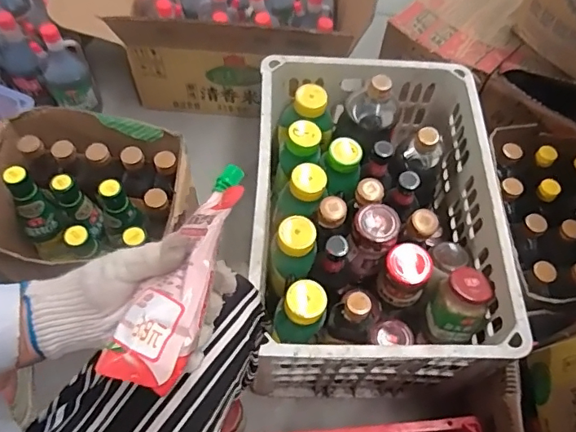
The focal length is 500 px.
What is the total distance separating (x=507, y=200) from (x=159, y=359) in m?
0.626

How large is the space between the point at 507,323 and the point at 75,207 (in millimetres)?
623

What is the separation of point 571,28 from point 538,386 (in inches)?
22.24

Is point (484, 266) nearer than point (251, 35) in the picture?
Yes

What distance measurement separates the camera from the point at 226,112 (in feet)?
3.602

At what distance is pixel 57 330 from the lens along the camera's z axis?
38.2cm

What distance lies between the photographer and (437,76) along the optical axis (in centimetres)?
83.5

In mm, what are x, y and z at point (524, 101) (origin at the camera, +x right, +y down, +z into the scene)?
(413, -200, 868)

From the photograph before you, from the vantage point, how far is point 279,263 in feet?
2.502

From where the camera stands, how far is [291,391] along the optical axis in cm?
82.0

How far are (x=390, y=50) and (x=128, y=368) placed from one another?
800 mm

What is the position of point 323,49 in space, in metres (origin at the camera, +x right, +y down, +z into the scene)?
(0.061, -0.288, 0.865)

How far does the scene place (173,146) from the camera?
0.771 m

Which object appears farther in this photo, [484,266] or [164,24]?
[164,24]

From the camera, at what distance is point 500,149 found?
80.2cm

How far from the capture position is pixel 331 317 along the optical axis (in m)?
0.685

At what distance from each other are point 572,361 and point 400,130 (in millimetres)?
514

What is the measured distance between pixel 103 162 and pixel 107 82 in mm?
381

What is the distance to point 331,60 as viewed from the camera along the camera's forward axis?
82.8 centimetres

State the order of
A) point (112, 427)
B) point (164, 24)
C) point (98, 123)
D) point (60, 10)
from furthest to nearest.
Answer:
1. point (60, 10)
2. point (164, 24)
3. point (98, 123)
4. point (112, 427)

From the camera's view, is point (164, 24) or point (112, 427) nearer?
point (112, 427)

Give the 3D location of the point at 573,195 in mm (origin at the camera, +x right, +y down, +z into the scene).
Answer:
(466, -34, 809)

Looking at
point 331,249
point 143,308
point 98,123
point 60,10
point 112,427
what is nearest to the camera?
point 143,308
